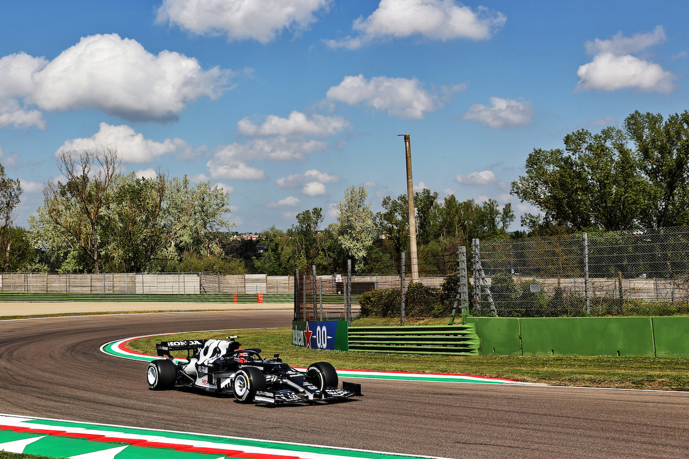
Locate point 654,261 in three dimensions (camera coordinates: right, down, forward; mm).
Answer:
(6576, 686, 11719)

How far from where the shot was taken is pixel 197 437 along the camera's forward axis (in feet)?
21.3

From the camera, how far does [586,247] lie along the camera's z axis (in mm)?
12398

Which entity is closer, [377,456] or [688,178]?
[377,456]

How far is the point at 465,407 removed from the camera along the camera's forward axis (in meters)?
7.89

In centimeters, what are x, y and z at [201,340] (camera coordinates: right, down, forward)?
(-270, 211, 1045)

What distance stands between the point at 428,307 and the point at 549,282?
444cm

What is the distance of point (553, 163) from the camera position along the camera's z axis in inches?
1991

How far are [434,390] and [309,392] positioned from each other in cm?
233

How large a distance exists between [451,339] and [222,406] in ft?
24.0

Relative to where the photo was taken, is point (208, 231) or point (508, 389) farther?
point (208, 231)

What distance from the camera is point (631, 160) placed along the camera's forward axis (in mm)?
44969

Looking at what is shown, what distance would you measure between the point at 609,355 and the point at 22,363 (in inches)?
562

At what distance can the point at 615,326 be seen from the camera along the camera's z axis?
496 inches

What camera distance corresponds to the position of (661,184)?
46.3 meters

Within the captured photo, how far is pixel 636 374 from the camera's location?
10.3m

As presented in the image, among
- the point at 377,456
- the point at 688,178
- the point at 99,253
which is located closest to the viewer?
the point at 377,456

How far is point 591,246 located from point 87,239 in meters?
61.6

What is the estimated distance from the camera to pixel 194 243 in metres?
73.3

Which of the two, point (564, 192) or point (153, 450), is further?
point (564, 192)

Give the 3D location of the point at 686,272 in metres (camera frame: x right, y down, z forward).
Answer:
(7.05, 0.89, 11.39)

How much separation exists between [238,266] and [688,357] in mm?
61418

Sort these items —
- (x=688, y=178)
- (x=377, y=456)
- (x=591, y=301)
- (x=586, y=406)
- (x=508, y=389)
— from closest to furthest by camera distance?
(x=377, y=456)
(x=586, y=406)
(x=508, y=389)
(x=591, y=301)
(x=688, y=178)
